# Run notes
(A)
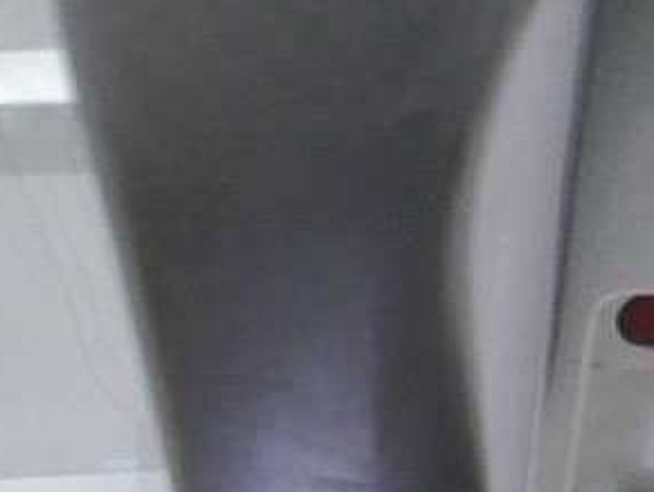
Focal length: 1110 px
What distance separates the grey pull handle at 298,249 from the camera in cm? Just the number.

6.1

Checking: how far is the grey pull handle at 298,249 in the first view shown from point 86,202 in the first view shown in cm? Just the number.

15.8

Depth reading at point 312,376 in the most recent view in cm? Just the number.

6.5

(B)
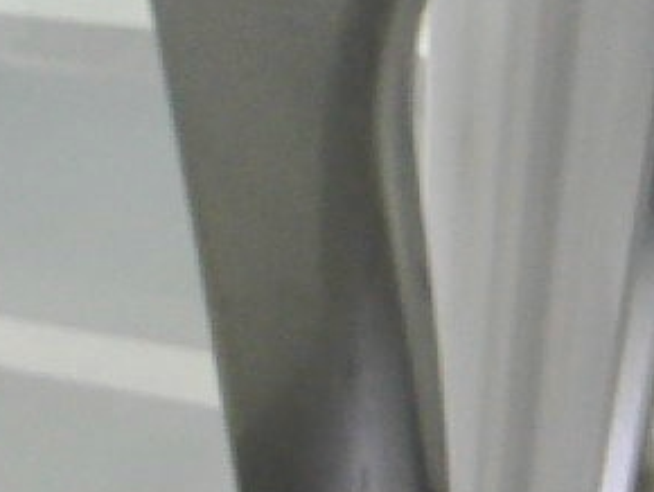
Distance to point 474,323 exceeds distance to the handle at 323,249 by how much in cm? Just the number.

12.9

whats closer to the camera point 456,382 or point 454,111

point 454,111

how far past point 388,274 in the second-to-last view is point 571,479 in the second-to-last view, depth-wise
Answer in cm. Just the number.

14.4

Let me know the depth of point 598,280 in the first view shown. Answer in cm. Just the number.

18.4

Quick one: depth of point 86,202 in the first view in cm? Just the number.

21.3

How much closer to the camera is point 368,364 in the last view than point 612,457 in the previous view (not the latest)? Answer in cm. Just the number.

10.9

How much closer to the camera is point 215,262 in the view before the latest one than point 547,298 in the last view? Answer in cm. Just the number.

15.5

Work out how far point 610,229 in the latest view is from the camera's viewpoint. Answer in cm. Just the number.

20.5

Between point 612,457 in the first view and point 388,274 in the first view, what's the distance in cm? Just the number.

15.5

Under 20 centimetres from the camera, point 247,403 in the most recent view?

yes

